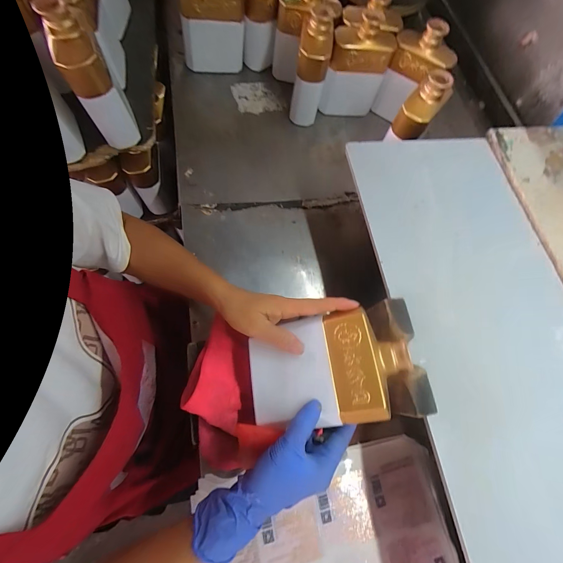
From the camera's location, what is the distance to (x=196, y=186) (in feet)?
1.714

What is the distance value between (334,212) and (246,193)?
0.163 metres

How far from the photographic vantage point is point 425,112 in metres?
0.479

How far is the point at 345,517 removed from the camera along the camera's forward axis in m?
0.356

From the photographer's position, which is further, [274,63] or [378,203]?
[274,63]

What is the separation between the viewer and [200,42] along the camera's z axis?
0.585 meters

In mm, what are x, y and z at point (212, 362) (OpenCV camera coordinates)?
(-82, 96, 343)

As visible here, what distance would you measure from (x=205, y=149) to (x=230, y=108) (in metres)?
0.125

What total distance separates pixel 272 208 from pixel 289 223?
4.4 centimetres

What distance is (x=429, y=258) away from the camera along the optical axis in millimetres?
492

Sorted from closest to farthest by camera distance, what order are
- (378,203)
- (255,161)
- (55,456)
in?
(55,456) < (378,203) < (255,161)

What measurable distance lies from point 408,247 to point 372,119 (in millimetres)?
318

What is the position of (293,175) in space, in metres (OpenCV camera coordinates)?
(0.022, -0.199, 0.549)

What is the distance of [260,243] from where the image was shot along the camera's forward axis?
48.4cm

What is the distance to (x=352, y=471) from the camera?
14.72 inches

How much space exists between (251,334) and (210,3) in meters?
0.608

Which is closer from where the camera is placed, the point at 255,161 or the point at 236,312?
the point at 236,312

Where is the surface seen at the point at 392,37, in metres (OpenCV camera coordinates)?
(0.194, -0.426, 0.511)

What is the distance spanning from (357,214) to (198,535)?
49.0cm

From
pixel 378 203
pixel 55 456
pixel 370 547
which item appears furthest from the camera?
pixel 378 203

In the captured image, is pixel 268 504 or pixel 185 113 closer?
pixel 268 504

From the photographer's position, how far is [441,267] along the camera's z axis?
1.607 feet

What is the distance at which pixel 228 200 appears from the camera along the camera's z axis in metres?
0.516
